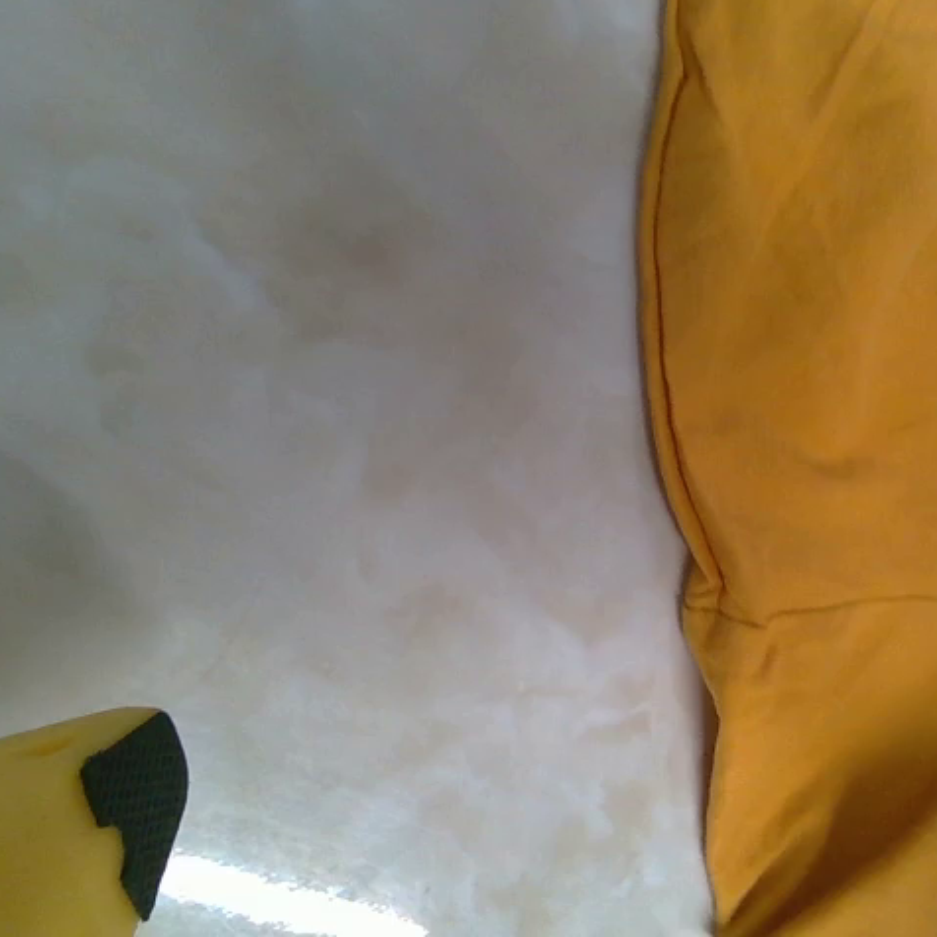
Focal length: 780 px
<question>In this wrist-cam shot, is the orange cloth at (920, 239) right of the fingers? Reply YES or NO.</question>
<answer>YES</answer>
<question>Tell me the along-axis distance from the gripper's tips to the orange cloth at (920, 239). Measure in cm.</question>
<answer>12 cm</answer>
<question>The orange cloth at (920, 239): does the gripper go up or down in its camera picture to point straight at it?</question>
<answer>up</answer>
